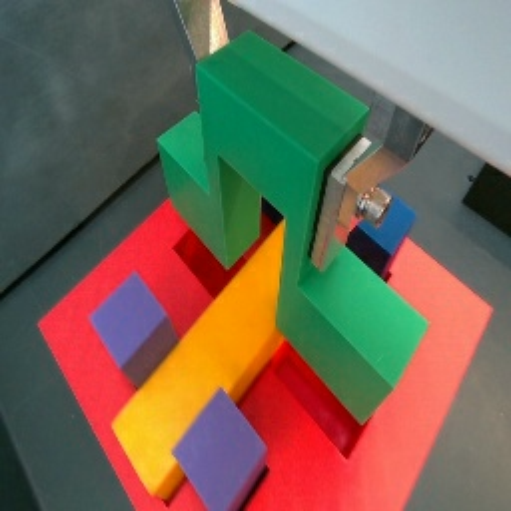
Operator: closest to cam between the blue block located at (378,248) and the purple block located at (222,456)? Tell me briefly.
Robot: the purple block
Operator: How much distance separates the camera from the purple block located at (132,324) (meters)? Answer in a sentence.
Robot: Its depth is about 0.159 m.
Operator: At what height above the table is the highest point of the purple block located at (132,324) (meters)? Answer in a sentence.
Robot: It reaches 0.108 m.
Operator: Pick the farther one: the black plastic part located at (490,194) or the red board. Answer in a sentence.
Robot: The black plastic part is the farther one.
